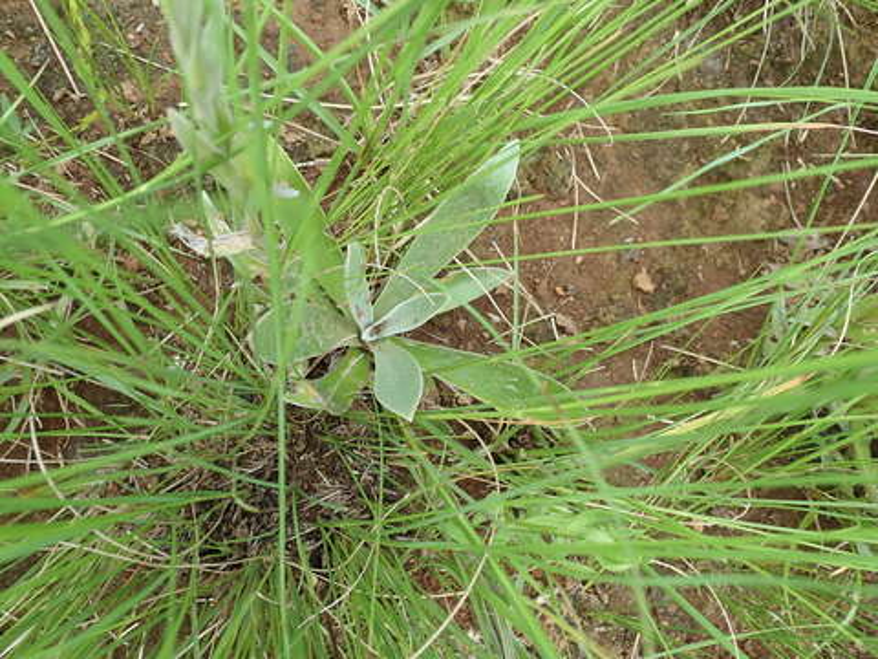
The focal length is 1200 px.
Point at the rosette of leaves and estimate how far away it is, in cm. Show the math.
Location: (405, 312)
Edge pixels: (288, 399), (518, 158)
Span in pixels = sqrt((518 - 288)**2 + (399 - 158)**2) = 333 px
Real span ~ 14.5 cm
Depth = focal length * real span / span in pixels = 1200 * 14.5 / 333 = 52.3 cm
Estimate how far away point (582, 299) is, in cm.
62.5
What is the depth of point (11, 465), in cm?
53.5
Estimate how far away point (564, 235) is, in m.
0.622
